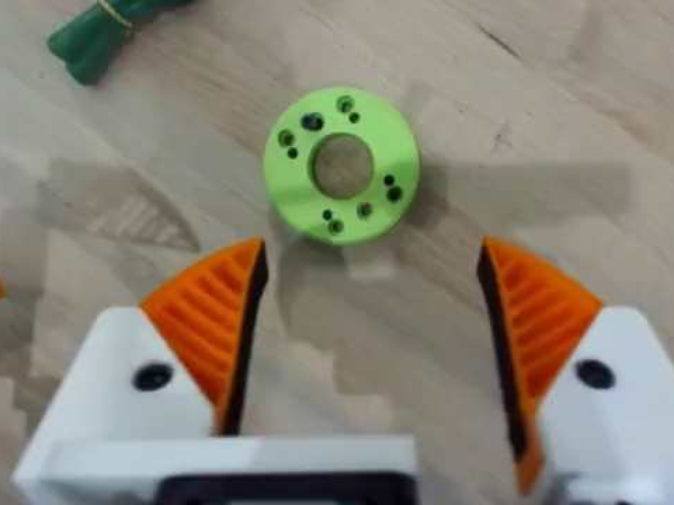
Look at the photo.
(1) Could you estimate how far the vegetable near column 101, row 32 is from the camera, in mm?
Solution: ~295 mm
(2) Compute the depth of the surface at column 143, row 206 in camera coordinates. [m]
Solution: ~0.323 m
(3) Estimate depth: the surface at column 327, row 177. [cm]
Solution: ~30.8 cm
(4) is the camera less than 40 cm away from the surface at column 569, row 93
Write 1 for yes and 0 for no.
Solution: 1
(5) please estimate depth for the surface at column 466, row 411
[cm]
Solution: ~31.6 cm
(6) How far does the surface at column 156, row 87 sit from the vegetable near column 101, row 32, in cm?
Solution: ~3.9 cm
